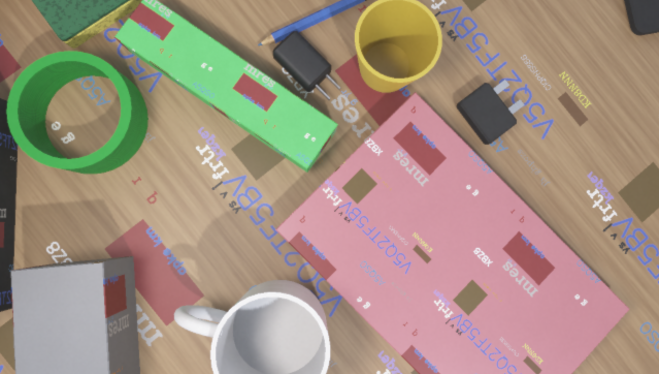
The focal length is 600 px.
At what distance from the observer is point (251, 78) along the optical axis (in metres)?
0.482

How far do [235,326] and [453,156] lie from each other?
23.1cm

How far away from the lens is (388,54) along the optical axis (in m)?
0.524

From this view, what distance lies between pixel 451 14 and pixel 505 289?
0.247 metres

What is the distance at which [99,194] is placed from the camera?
0.513 metres

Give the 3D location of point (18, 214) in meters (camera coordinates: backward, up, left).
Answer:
(-0.511, -0.022, 0.256)

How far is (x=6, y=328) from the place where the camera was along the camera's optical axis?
19.88 inches

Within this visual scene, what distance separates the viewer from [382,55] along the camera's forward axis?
52.3 cm

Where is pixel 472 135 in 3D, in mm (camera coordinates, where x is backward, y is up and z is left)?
(-526, 46, -128)

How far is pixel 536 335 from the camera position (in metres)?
0.488

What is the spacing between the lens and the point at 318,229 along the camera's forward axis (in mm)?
488

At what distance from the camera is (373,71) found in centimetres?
44.5

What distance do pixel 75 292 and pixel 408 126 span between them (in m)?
0.282

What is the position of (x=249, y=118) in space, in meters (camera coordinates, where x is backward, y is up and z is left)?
(-0.480, 0.055, 0.064)

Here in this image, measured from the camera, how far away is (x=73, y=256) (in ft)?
1.673
